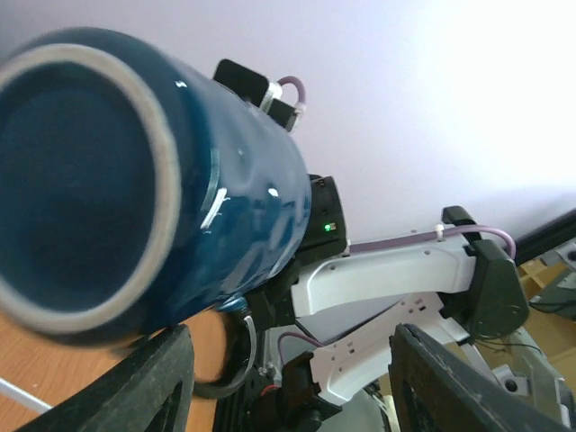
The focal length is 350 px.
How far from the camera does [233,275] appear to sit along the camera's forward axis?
0.103 metres

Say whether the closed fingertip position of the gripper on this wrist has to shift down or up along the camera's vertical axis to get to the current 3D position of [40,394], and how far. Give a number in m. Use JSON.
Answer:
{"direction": "down", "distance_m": 0.132}

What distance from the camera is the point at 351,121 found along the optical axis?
0.622 meters

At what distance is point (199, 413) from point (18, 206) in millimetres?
462

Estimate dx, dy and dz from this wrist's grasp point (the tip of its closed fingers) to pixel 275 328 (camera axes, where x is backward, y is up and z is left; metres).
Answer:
(-0.648, -0.201, 0.021)

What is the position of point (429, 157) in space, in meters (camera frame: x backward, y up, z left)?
(-0.652, 0.111, -0.269)

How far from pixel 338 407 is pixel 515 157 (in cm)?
54.3

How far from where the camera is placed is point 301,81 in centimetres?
59.2

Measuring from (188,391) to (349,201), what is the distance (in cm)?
62.1

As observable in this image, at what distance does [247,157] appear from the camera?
0.093 meters

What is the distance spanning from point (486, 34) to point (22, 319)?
68.6cm

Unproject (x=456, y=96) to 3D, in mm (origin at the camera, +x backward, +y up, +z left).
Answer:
(-601, 207, -295)

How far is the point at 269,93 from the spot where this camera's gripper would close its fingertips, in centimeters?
17.3

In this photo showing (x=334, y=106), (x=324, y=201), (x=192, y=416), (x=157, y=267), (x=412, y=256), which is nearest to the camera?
(x=157, y=267)

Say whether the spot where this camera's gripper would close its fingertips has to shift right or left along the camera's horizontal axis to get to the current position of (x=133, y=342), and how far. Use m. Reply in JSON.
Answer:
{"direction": "left", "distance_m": 0.040}

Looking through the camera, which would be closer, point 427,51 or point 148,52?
point 148,52

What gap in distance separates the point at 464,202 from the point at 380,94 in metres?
0.278

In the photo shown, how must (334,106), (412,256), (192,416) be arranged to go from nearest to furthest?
(412,256)
(192,416)
(334,106)

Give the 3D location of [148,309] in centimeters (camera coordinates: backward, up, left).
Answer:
(-8.0, -2.1, 3.1)

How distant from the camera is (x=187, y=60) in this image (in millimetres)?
586

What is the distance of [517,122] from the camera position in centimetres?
61.9

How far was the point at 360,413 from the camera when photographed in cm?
61.6

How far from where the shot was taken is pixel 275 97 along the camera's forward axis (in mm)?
228

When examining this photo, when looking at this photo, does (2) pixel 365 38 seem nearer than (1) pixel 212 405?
No

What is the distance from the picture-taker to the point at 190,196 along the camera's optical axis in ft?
0.248

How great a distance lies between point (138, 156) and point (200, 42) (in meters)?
0.575

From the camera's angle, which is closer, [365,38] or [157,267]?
[157,267]
